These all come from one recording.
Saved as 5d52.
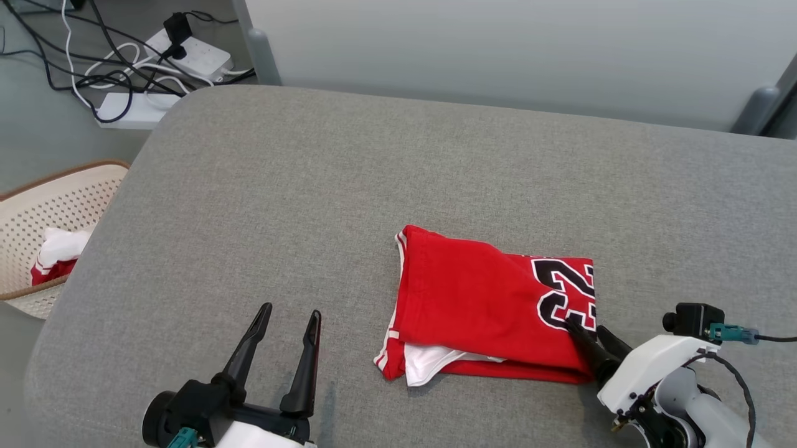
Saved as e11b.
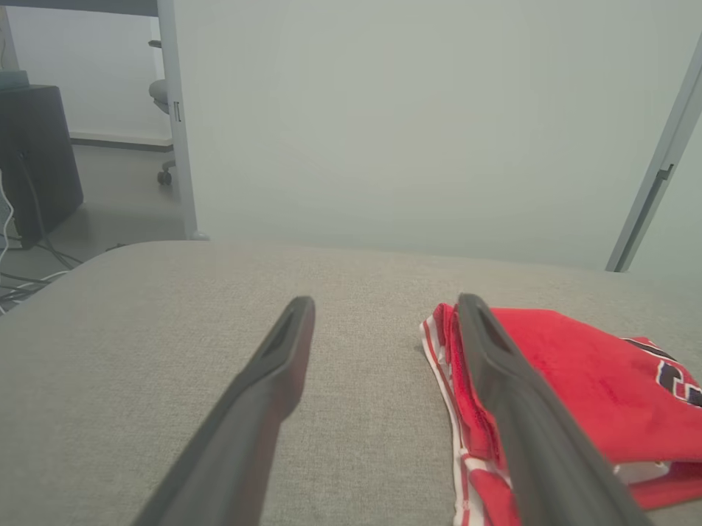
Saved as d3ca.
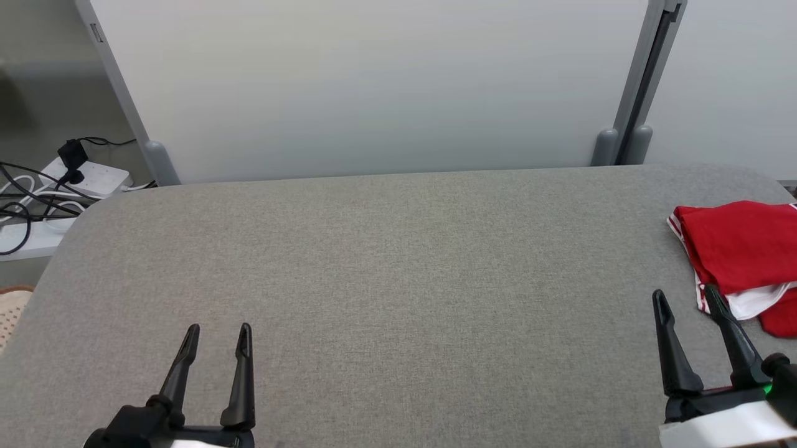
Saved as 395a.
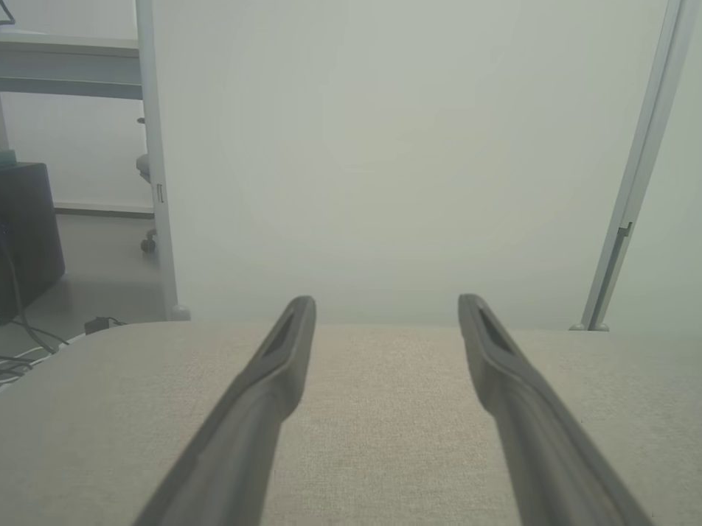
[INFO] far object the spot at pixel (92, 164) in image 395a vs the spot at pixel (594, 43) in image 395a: The spot at pixel (92, 164) in image 395a
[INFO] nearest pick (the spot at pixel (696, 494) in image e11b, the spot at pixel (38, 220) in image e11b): The spot at pixel (696, 494) in image e11b
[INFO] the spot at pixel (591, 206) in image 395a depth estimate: 74.9 centimeters
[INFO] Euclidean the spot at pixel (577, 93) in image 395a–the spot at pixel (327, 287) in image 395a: 66.0 centimeters
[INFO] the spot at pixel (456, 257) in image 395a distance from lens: 80.0 centimeters
